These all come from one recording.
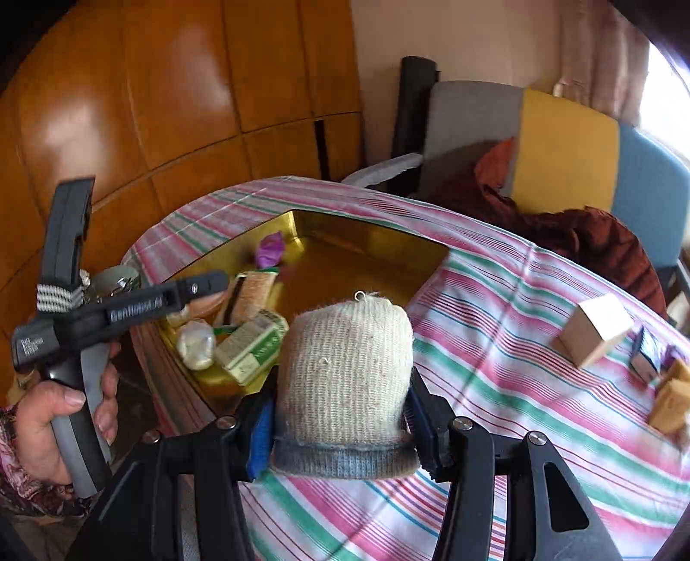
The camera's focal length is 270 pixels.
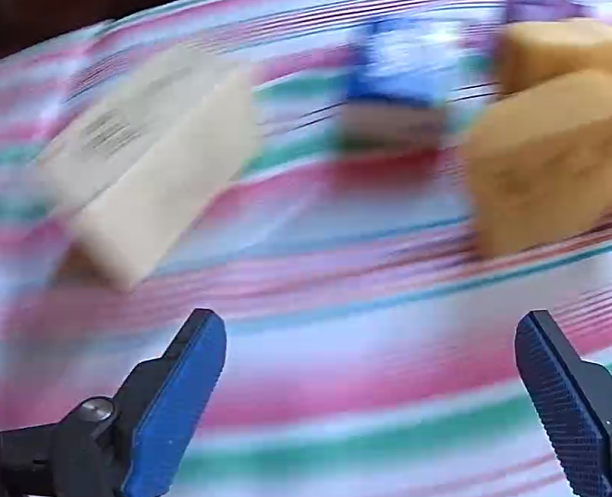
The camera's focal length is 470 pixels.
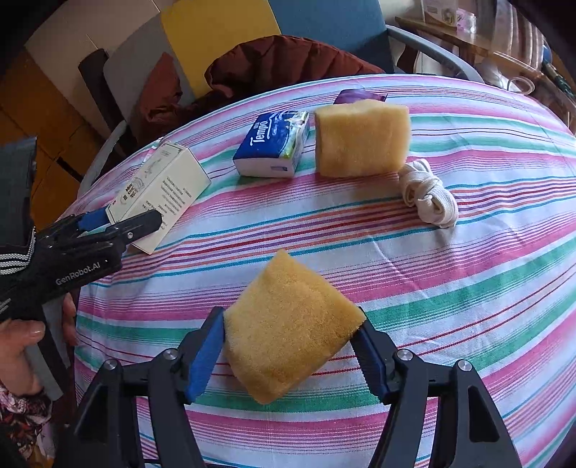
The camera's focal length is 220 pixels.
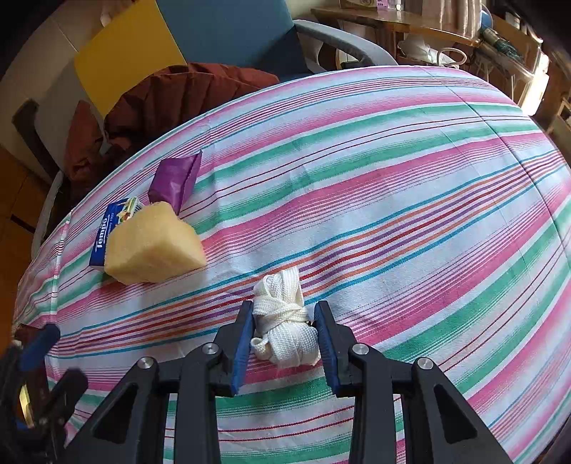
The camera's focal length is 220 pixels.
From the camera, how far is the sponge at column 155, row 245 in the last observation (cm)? 10.9
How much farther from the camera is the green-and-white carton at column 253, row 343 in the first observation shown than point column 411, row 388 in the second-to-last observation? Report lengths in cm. 16.7
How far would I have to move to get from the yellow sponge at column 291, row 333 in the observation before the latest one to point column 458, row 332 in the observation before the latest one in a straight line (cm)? 10.3
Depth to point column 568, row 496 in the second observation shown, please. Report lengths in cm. 12.1
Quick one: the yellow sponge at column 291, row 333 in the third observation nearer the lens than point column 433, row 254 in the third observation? Yes
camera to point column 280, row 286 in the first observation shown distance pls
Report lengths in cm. 33.8
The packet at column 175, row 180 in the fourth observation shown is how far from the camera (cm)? 15.6
